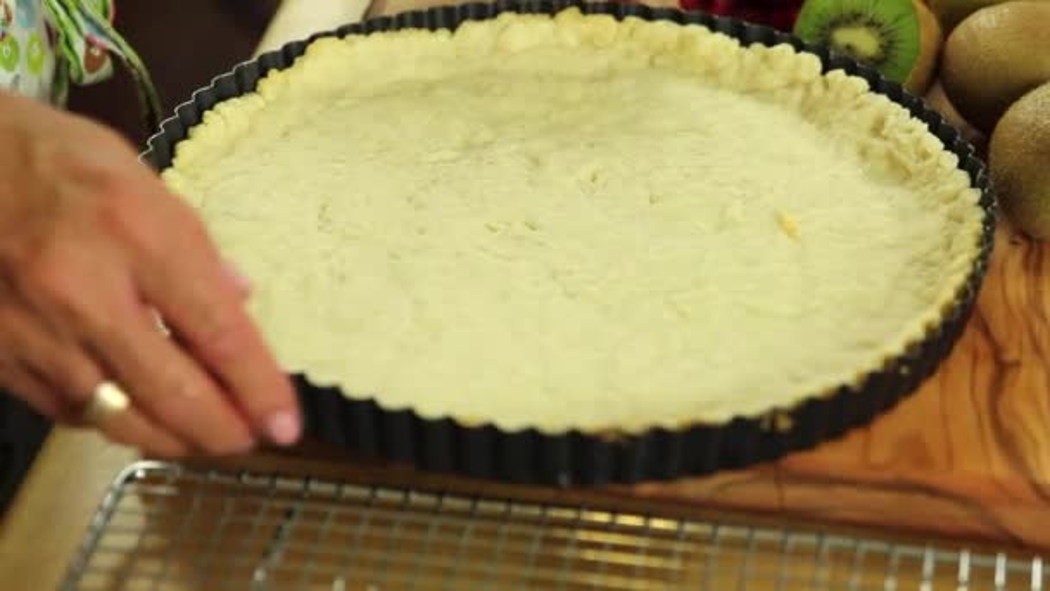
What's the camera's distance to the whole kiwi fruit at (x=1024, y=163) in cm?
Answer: Approximately 69.0 centimeters.
